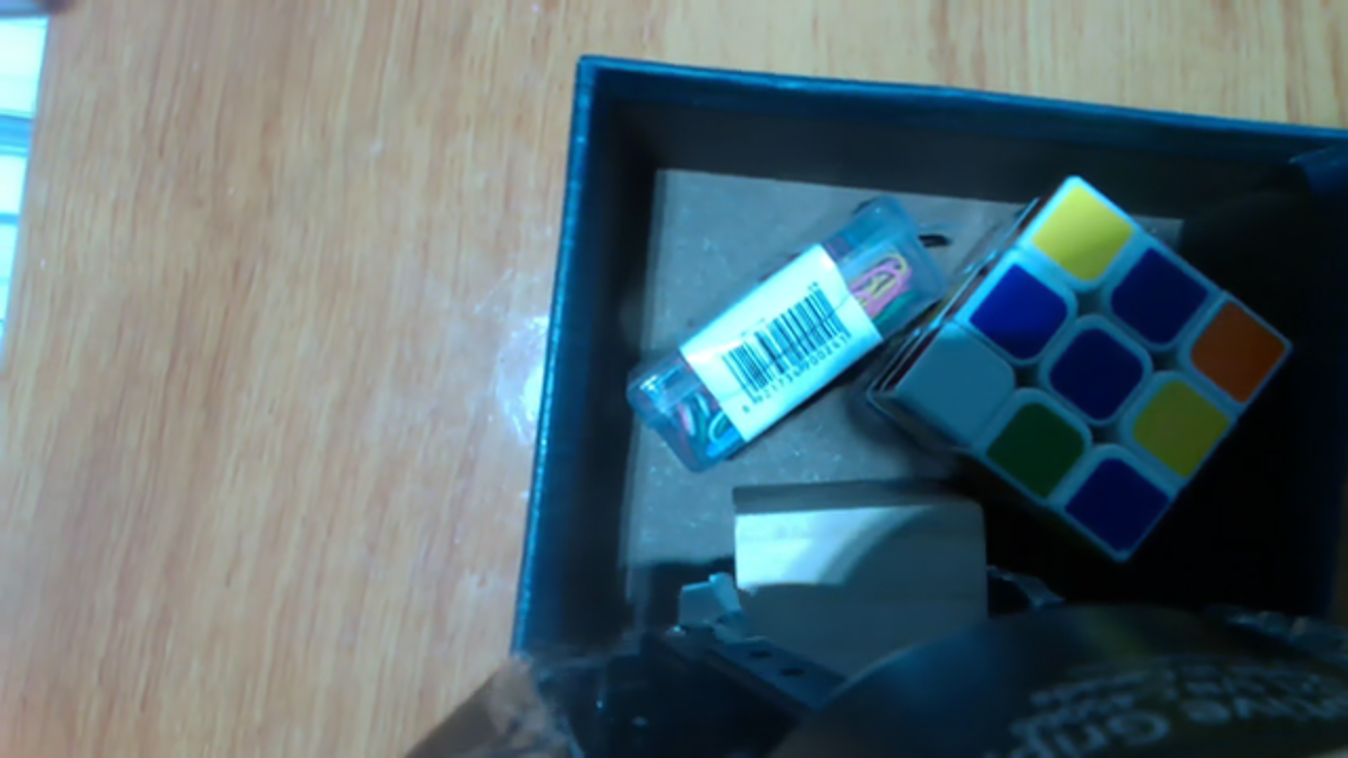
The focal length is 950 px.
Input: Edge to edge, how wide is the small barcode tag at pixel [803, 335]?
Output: To grasp the small barcode tag at pixel [803, 335], the gripper must open about 1.2 centimeters.
